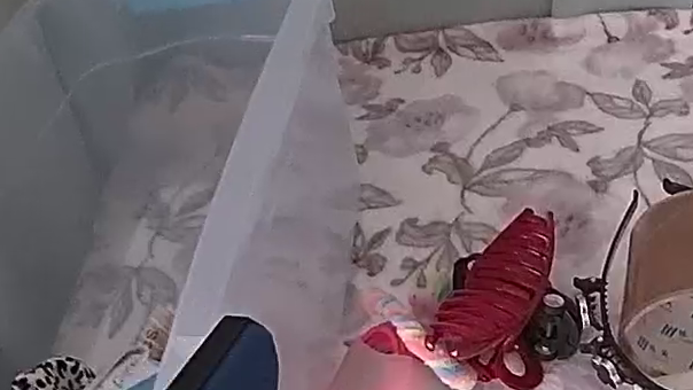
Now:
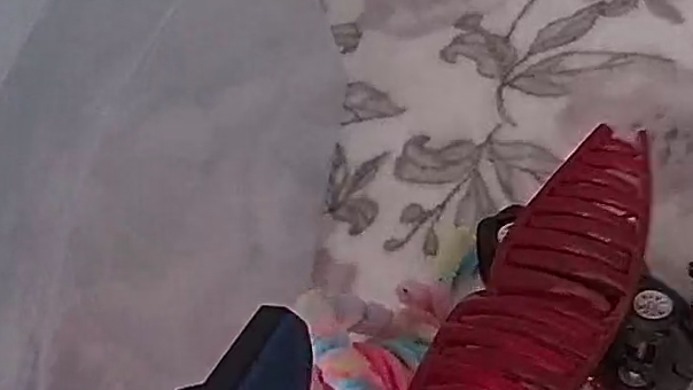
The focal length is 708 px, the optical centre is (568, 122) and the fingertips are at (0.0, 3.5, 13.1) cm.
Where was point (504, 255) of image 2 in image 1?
[470, 274]
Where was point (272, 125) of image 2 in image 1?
[308, 210]
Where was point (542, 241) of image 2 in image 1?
[491, 265]
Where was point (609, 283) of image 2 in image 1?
[529, 286]
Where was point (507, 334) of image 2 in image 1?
[471, 315]
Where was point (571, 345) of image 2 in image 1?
[507, 317]
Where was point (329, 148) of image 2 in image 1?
[351, 224]
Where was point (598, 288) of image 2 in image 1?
[522, 288]
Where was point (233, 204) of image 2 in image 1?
[285, 258]
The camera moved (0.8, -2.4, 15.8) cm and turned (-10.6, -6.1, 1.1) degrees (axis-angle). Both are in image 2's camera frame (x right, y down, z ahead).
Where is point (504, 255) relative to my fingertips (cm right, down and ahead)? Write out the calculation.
In image 1: (470, 274)
Lens distortion: small
With the camera's turn undone = (470, 274) rotated by (10.6, 6.1, -1.1) degrees = (549, 141)
Shift in y = 141 - 255 = -114 px
Pixels from centre = 141 - 122 = 19 px
Depth = (focal length × move down - pixels from centre × move ahead) / shift = (708 × (-2.4) - 19 × 15.8) / (-114) = (-1699.2 - 300.2) / (-114) = -1999.4 / (-114) = 17.5 cm
Right of the camera = (x - centre x) × depth / focal length = (504 - 568) × 17.5 / 708 = -1.6 cm
Down from the camera = (y - centre y) × depth / focal length = (255 - 122) × 17.5 / 708 = 3.3 cm
From the fingertips = (right, down, depth) - fingertips = (-1.6, 3.3, 17.5) - (0.0, 3.5, 13.1) = (-1.6, -0.2, 4.4) cm
Between the fingers? no
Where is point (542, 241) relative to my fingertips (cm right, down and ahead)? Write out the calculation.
In image 1: (491, 265)
Lens distortion: small
With the camera's turn undone = (491, 265) rotated by (10.6, 6.1, -1.1) degrees = (569, 132)
Shift in y = 132 - 241 = -109 px
Pixels from centre = 132 - 122 = 10 px
Depth = (focal length × move down - pixels from centre × move ahead) / shift = (708 × (-2.4) - 10 × 15.8) / (-109) = (-1699.2 - 158) / (-109) = -1857.2 / (-109) = 17.0 cm
Right of the camera = (x - centre x) × depth / focal length = (542 - 568) × 17.0 / 708 = -0.6 cm
Down from the camera = (y - centre y) × depth / focal length = (241 - 122) × 17.0 / 708 = 2.9 cm
From the fingertips = (right, down, depth) - fingertips = (-0.6, 2.9, 17.0) - (0.0, 3.5, 13.1) = (-0.6, -0.6, 3.9) cm
Between the fingers? no
